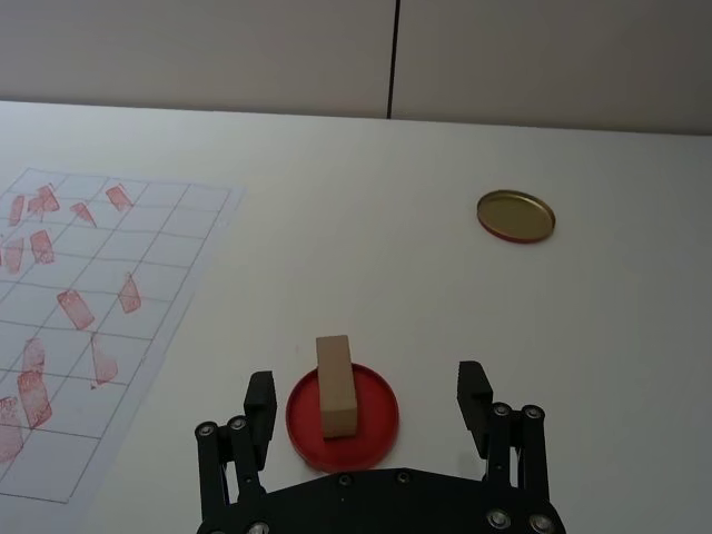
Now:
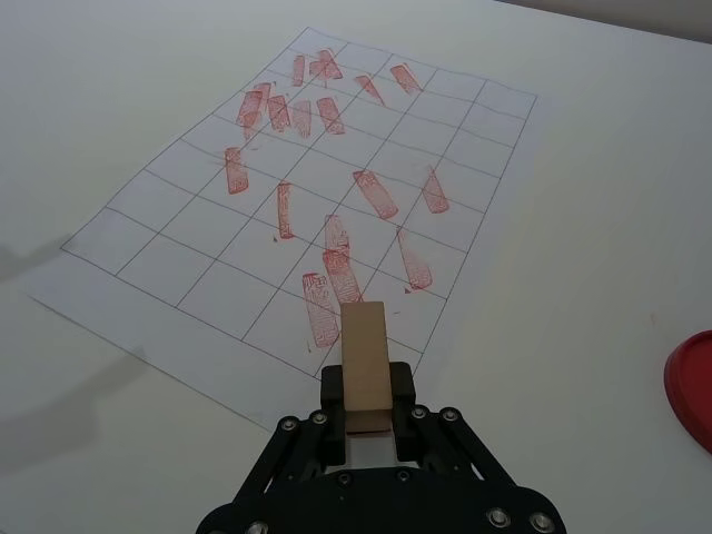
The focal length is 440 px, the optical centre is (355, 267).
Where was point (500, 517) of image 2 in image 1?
on the gripper
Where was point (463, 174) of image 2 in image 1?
[157, 272]
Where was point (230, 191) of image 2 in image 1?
out of view
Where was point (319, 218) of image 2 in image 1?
[19, 343]
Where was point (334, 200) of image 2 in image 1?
[36, 325]
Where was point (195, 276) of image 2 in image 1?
out of view
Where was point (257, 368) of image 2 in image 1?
out of view
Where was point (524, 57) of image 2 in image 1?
[223, 160]
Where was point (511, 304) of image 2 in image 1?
[185, 376]
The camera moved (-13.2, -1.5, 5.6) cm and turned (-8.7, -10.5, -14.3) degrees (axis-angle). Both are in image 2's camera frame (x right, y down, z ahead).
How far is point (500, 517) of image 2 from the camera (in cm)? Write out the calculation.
In image 1: it moves with the camera, so can't triangulate
Depth ≈ 10.3 cm
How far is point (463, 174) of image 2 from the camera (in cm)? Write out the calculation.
In image 1: (157, 272)
Lens distortion: small
Corrected for the turn = (157, 272) rotated by (8.7, 10.5, 14.3) degrees = (257, 170)
Parallax in x = 257 - 463 = -206 px
Pixels from centre = 257 - 355 = -98 px
Depth = (focal length · move right - pixels from centre · move ahead) / parallax = (440 · (-13.2) - (-98) · 5.6) / (-206) = (-5808 - (-548.8)) / (-206) = -5259.2 / (-206) = 25.5 cm
